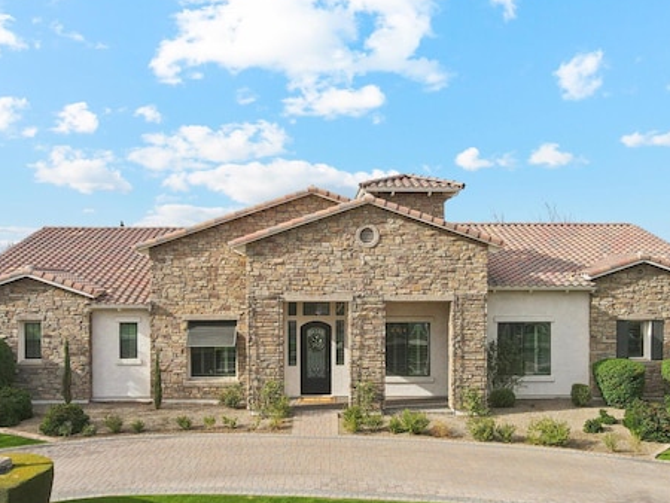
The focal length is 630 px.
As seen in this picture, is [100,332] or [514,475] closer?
[514,475]

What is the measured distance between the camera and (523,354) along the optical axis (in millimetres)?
22923

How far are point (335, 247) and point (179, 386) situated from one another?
7.65m

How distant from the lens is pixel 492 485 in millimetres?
13381

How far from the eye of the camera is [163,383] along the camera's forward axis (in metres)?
22.2

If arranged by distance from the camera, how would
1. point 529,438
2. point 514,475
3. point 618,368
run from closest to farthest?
1. point 514,475
2. point 529,438
3. point 618,368

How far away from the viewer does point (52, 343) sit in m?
22.3

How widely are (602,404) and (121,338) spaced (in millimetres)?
17670

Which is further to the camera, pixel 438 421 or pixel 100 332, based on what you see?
pixel 100 332

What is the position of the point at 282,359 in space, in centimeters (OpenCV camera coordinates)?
(-174, 357, 2042)

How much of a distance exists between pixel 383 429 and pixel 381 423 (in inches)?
8.2

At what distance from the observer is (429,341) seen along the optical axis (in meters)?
23.2

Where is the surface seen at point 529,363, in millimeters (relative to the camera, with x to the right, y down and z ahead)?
(7238, 4197, 22961)

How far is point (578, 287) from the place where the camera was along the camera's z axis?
22678mm

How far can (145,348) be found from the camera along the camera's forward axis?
2272 centimetres

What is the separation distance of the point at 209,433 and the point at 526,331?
1209 centimetres

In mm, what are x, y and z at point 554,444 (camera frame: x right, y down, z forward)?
(6176, 5425, 17184)

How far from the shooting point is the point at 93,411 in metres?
21.2

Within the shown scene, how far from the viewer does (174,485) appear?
518 inches

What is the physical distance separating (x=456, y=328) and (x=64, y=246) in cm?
1765

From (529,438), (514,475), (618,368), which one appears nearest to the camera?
(514,475)

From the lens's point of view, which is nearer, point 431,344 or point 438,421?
point 438,421

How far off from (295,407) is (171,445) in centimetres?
521
